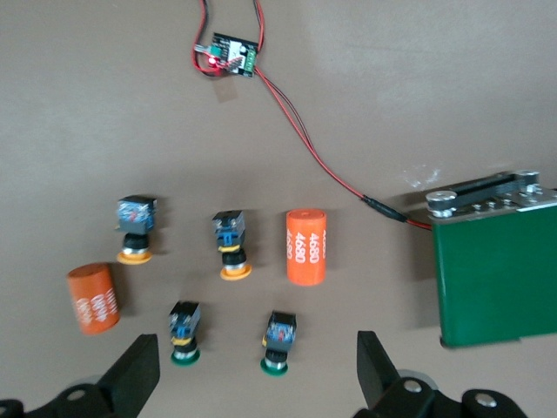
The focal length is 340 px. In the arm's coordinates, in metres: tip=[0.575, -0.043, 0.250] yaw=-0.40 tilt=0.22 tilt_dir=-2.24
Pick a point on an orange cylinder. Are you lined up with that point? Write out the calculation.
Orange cylinder: at (306, 224)
Where the gripper would land: (284, 202)
Error right in the picture ≈ 0.026 m
Error up in the picture ≈ -0.013 m
Picture right, in the arm's axes = (cos(yaw), sin(yaw)) = (cos(-0.40), sin(-0.40)) = (0.921, -0.389)
Picture up, in the arm's axes = (-sin(yaw), cos(yaw)) = (0.389, 0.921)
Move = error right · picture right + error up · picture up = 0.026 · (0.921, -0.389) + (-0.013) · (0.389, 0.921) = (0.019, -0.022) m
New position = tip + move = (0.575, -0.043) + (0.019, -0.022) = (0.594, -0.065) m
Distance to move = √(0.019² + (-0.022)²) = 0.029 m
Lined up (within 0.02 m)? 0.029 ≥ 0.02, so no
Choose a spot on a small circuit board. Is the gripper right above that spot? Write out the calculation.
Small circuit board: at (231, 50)
Where the gripper would land: (284, 202)
Error right in the picture ≈ -0.052 m
Error up in the picture ≈ 0.169 m
Picture right, in the arm's axes = (cos(yaw), sin(yaw)) = (cos(-0.40), sin(-0.40)) = (0.921, -0.389)
Picture up, in the arm's axes = (-sin(yaw), cos(yaw)) = (0.389, 0.921)
Move = error right · picture right + error up · picture up = -0.052 · (0.921, -0.389) + 0.169 · (0.389, 0.921) = (0.018, 0.176) m
New position = tip + move = (0.575, -0.043) + (0.018, 0.176) = (0.593, 0.133) m
Distance to move = √(0.018² + 0.176²) = 0.177 m
Lined up (within 0.02 m)? 0.177 ≥ 0.02, so no
